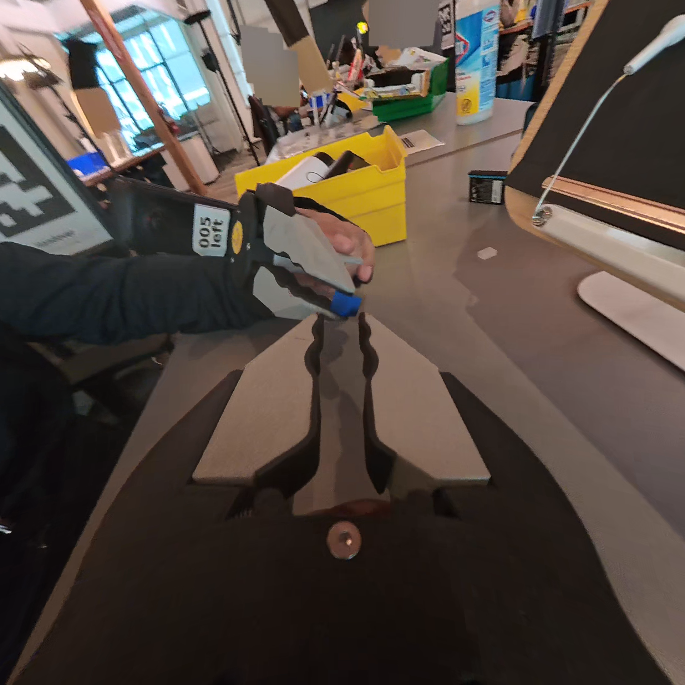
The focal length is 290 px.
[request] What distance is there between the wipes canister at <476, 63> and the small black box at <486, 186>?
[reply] Straight line: 46.9 centimeters.
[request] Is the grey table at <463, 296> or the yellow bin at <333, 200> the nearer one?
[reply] The grey table is nearer the lens.
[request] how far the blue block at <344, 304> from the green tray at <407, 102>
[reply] Roughly 110.8 centimeters.
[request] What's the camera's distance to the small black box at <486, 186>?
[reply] 39.2 centimeters from the camera.
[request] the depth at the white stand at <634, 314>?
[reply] Close to 21.5 centimeters.
